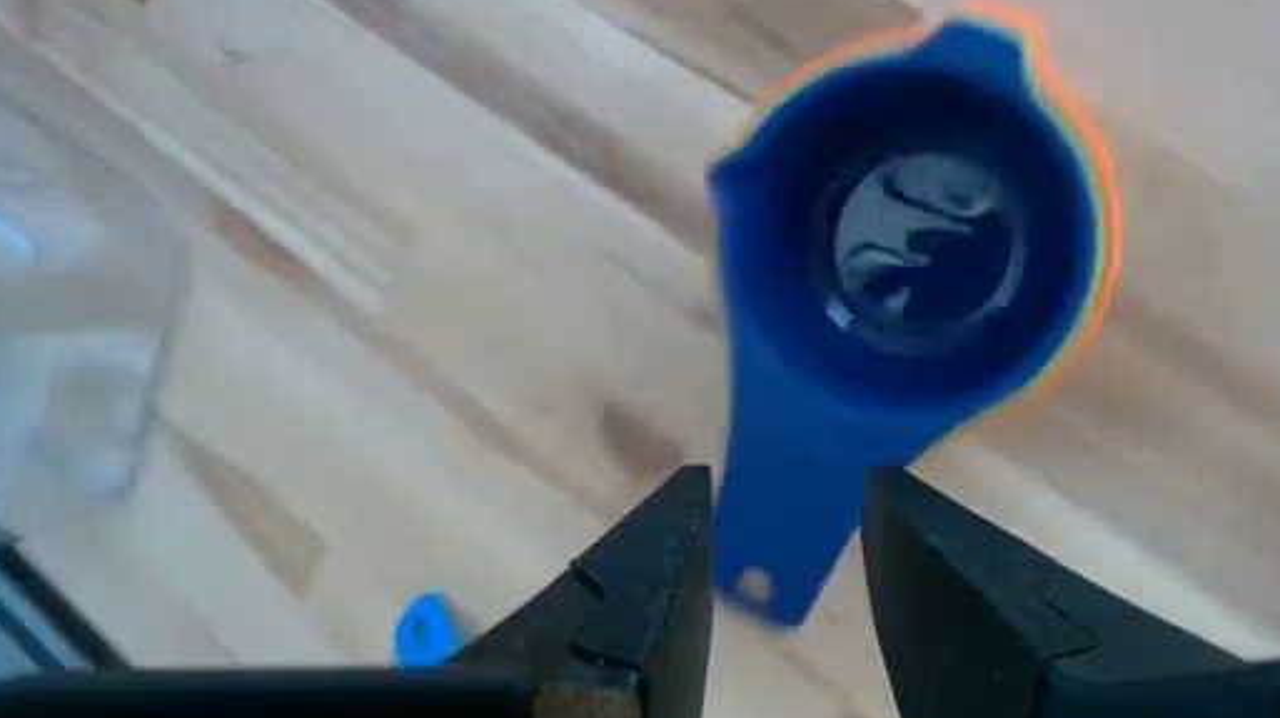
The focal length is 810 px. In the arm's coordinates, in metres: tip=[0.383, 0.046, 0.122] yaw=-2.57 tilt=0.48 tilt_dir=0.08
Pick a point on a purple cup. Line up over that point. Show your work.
Purple cup: pixel (919, 282)
Where the gripper would land: (909, 407)
Offset right in the image: about -0.007 m
Offset up in the image: about 0.025 m
Image right, in the arm's axes = (cos(yaw), sin(yaw)) = (cos(-2.57), sin(-2.57)) = (-0.841, -0.541)
Image up, in the arm's axes = (-sin(yaw), cos(yaw)) = (0.541, -0.841)
Move = offset right * image right + offset up * image up = -0.007 * (-0.841, -0.541) + 0.025 * (0.541, -0.841) = (0.019, -0.017) m
New position = tip + move = (0.383, 0.046) + (0.019, -0.017) = (0.402, 0.029) m
Distance to move = sqrt(0.019^2 + (-0.017)^2) = 0.025 m
Lined up before moving (within 0.02 m)? 0.025 >= 0.02, so no
